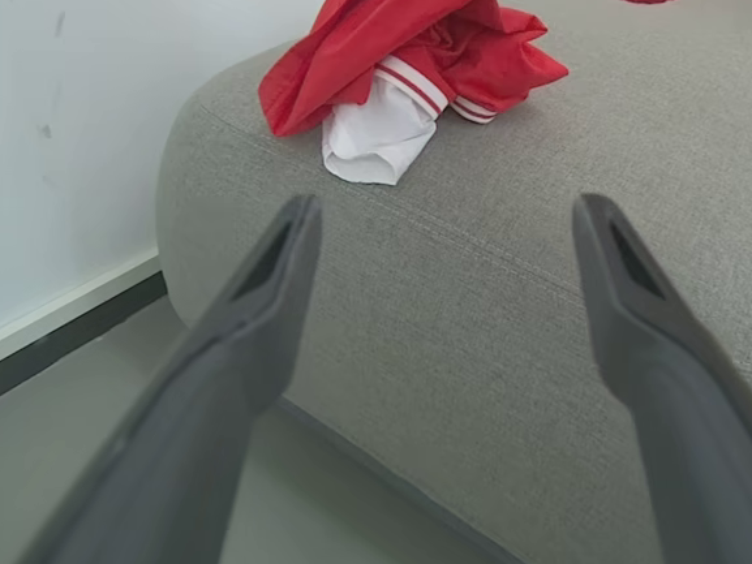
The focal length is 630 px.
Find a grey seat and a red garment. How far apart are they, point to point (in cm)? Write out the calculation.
Grey seat: pixel (709, 121), depth ~ 51.3 cm
Red garment: pixel (415, 11), depth ~ 41.1 cm
Offset across the image ~ 24.4 cm
Depth offset = 51.3 - 41.1 = 10.2 cm
Straight-line distance = sqrt(offset across the image**2 + depth offset**2) = sqrt(24.4**2 + 10.2**2) = 26.4 cm
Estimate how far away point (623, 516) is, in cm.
38.2
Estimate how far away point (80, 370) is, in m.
0.639
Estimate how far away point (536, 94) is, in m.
0.515
